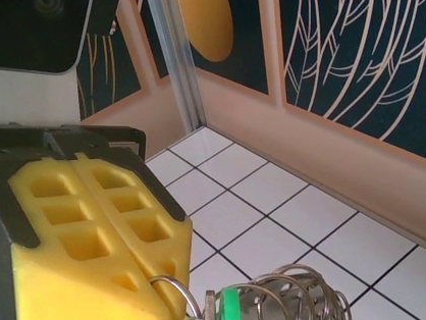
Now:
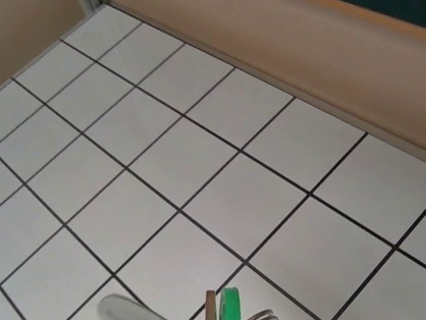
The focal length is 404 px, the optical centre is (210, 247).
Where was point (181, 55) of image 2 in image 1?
[265, 170]
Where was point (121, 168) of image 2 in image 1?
[214, 251]
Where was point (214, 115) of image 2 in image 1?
[291, 218]
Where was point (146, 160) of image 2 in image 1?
[234, 247]
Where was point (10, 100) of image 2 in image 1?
hidden
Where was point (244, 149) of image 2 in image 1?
[316, 247]
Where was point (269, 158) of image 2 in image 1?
[337, 256]
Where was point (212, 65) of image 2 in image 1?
[290, 180]
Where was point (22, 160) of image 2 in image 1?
hidden
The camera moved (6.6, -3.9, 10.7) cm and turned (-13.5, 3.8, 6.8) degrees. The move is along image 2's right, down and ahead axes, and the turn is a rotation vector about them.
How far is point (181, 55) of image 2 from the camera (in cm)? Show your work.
In image 1: (265, 170)
Lens distortion: small
Corrected for the turn = (265, 170) rotated by (13.5, -3.8, -6.8) degrees = (225, 61)
Disparity in x = 225 - 181 = 44 px
Pixels from centre = 225 - 210 = 15 px
Depth = (focal length × move right - pixels from centre × move ahead) / disparity = (404 × 6.6 - 15 × 10.7) / 44 = (2666.4 - 160.5) / 44 = 2505.9 / 44 = 57.0 cm
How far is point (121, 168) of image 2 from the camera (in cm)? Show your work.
In image 1: (214, 251)
Lens distortion: small
Corrected for the turn = (214, 251) rotated by (13.5, -3.8, -6.8) degrees = (182, 155)
Disparity in x = 182 - 121 = 61 px
Pixels from centre = 182 - 210 = -28 px
Depth = (focal length × move right - pixels from centre × move ahead) / disparity = (404 × 6.6 - (-28) × 10.7) / 61 = (2666.4 - (-299.6)) / 61 = 2966 / 61 = 48.6 cm
